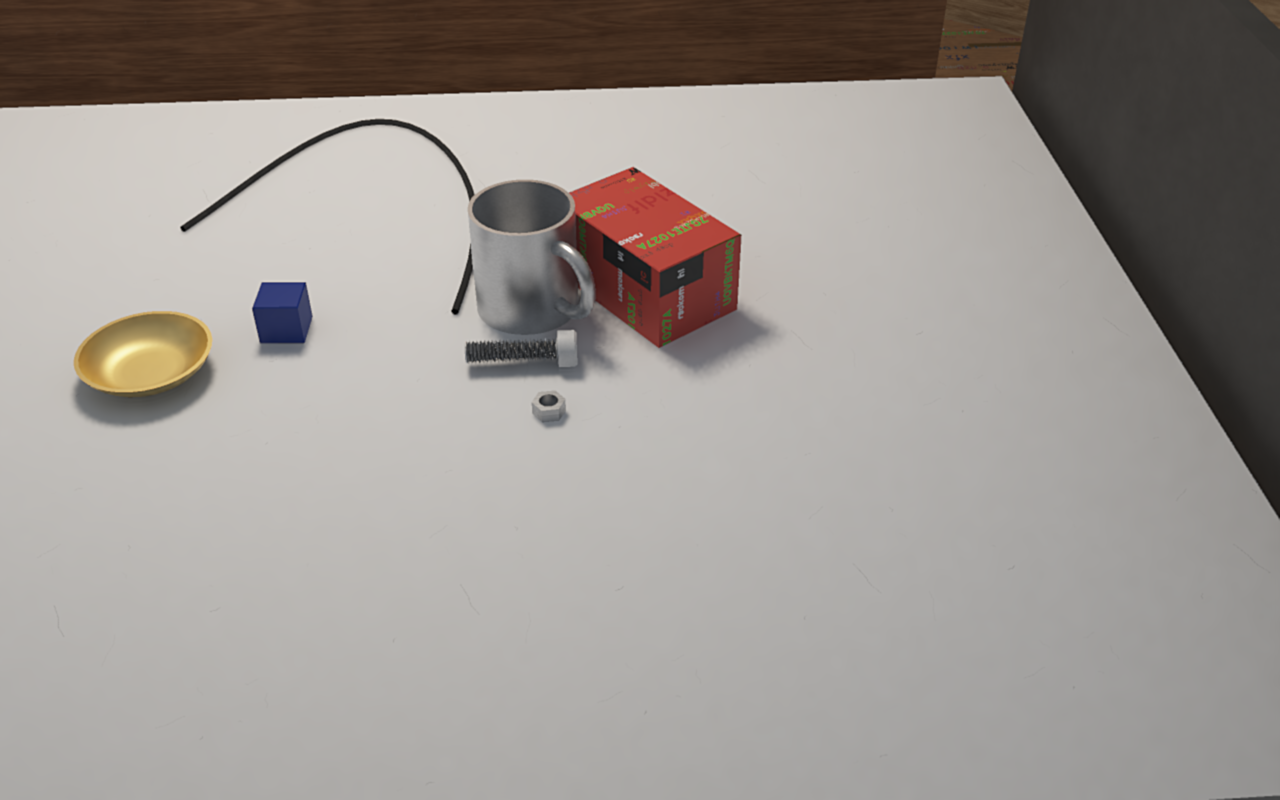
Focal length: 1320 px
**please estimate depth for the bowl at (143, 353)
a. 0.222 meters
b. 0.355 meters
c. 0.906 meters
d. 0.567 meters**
c

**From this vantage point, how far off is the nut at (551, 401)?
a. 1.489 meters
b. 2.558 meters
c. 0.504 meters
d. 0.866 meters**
d

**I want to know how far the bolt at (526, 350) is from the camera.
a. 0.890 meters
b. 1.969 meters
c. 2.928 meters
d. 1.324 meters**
a

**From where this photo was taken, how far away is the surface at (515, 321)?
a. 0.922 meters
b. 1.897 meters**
a

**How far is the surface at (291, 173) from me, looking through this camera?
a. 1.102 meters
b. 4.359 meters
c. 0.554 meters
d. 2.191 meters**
a

